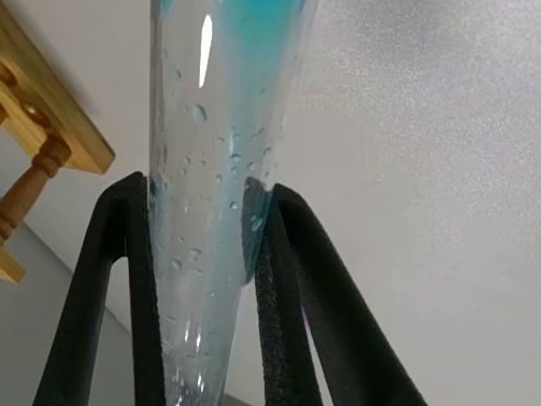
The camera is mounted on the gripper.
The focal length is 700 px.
What distance is the point at (355,38) from the camera at? Report lengths in meters.
Relative to the camera, the point at (355,38) sits at a depth of 0.209 m.
Please determine how far apart the point at (465,390) and the point at (429,383) are. Report lengths in meters.
The real-world distance between the point at (465,390) and the point at (429,383) is approximately 0.023 m.
Between the point at (461,261) and the point at (53,143), how much farther out is the latter? Report lengths in meters.
The distance from the camera to the point at (53,143) exceeds that to the point at (461,261) by 0.068 m.
Estimate how far from the lens the point at (15,269) is. Report lengths in meters.
In this image, the depth of the point at (15,269) is roughly 0.320 m.
What's the distance to the point at (499,260) from the camera position? Report lengths in meters.
From the look of it, the point at (499,260) is 0.265 m from the camera.
